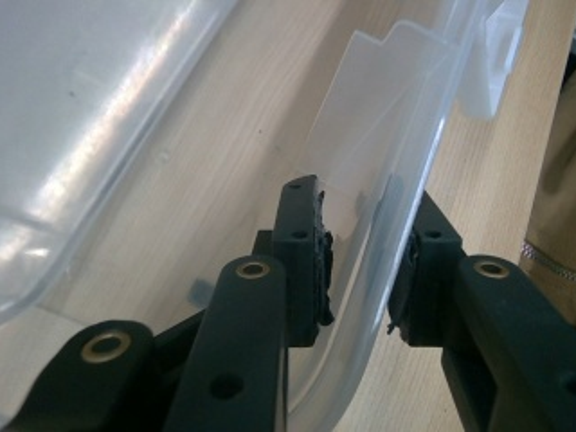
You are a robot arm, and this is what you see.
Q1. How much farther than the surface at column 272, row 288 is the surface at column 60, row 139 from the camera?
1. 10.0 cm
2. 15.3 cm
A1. 1

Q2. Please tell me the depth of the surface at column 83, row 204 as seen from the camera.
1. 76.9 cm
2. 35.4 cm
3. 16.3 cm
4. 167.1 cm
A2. 3

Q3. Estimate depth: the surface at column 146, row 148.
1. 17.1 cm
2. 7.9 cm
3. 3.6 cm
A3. 1

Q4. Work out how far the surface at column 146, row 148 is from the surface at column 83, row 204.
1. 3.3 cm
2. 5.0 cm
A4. 1

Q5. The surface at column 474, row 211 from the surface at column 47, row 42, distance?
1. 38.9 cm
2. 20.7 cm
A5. 2

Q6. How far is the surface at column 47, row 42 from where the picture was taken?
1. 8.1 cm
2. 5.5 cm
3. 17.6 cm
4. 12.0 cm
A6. 3

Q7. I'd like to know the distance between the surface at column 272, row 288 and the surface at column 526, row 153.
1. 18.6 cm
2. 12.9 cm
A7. 1

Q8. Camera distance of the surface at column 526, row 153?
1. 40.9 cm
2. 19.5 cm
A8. 2

